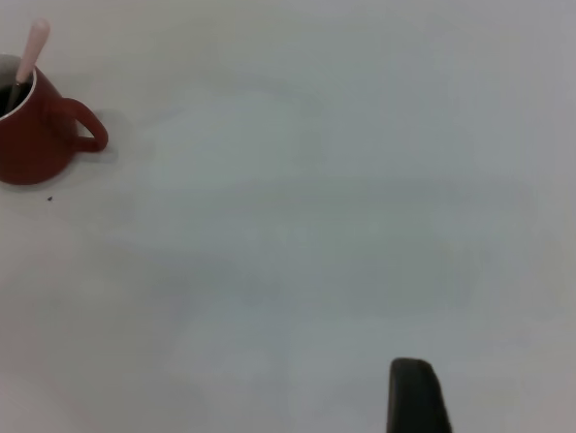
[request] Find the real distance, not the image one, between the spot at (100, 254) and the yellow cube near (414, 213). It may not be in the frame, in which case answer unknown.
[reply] unknown
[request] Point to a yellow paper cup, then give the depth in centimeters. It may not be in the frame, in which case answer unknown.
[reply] unknown
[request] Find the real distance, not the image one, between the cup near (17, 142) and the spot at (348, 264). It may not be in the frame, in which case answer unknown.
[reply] 29.3 centimeters.
